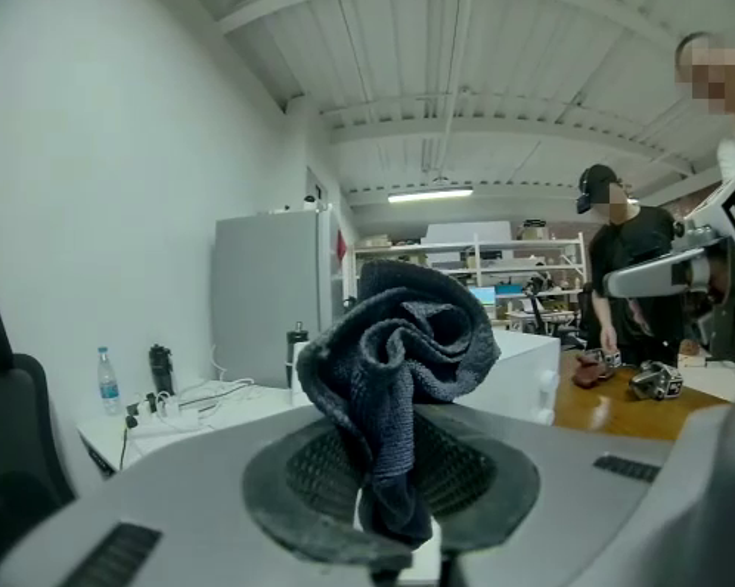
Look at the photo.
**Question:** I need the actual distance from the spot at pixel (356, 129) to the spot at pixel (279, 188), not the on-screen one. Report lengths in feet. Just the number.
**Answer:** 3.9

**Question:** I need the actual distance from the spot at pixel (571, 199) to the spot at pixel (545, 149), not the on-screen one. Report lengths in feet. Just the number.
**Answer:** 5.9

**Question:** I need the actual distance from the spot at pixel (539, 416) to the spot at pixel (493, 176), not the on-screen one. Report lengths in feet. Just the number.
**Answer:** 12.3

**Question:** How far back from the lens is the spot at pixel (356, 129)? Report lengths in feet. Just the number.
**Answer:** 6.7

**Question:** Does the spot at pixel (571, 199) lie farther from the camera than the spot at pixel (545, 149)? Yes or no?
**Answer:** Yes

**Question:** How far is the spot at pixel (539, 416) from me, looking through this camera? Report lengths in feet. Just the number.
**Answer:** 1.0

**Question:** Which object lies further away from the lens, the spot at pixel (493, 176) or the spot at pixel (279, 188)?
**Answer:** spot at pixel (493, 176)

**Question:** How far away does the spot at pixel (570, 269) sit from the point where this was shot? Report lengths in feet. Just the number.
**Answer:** 9.9

